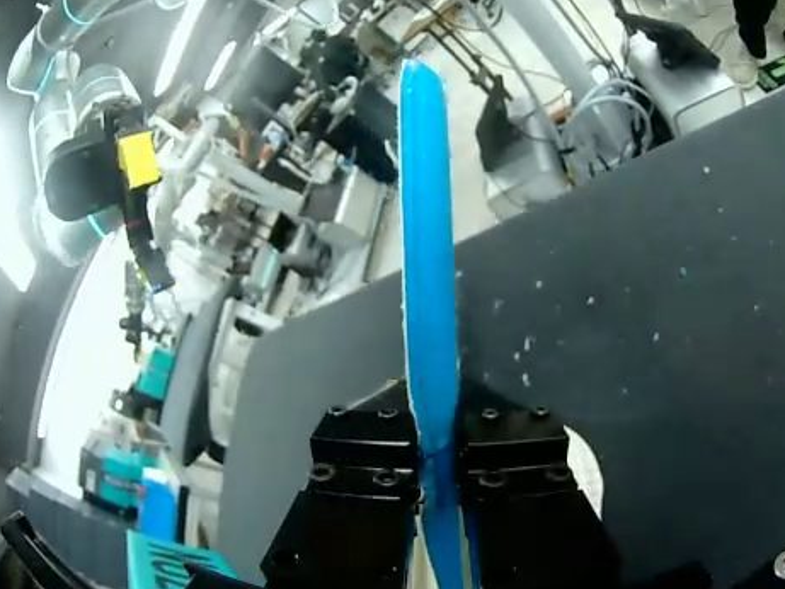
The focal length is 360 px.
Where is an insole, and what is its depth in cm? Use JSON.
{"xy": [428, 257], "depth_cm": 8.3}
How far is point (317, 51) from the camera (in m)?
2.82
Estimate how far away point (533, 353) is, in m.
0.19
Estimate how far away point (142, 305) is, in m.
1.01
